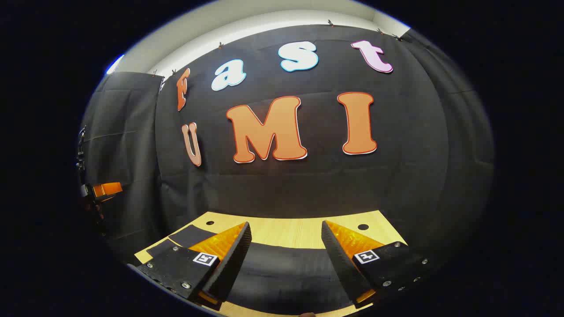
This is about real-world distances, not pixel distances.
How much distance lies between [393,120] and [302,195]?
0.610m

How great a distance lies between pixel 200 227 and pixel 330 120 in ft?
3.019

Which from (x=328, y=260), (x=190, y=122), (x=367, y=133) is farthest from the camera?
(x=190, y=122)

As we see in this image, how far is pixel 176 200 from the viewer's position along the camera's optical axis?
2.532 ft

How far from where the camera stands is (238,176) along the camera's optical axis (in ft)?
2.288

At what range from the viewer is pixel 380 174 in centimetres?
57.1

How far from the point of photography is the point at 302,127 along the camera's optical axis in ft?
1.870

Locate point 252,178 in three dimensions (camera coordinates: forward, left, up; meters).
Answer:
(0.681, 0.149, -0.091)

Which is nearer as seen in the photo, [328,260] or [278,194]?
[328,260]

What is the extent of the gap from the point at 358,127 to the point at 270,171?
453mm

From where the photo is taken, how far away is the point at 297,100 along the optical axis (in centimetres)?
54.3

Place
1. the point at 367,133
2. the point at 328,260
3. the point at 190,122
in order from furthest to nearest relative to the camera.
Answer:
the point at 190,122 > the point at 367,133 > the point at 328,260

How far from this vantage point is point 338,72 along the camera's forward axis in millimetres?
480

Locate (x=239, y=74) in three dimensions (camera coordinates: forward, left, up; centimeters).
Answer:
(57.2, 22.4, 51.4)

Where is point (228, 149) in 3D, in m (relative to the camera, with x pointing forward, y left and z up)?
(0.676, 0.273, 0.071)

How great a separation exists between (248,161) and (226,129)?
21.8cm

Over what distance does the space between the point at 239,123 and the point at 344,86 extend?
0.519 meters

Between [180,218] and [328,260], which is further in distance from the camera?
[180,218]

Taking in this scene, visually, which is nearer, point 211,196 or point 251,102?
point 251,102

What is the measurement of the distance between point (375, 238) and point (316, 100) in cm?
70.3

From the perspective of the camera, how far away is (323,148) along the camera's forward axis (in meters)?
0.578

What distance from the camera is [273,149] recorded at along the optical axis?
61.2 cm

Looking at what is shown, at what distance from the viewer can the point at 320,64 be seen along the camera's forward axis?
486 mm
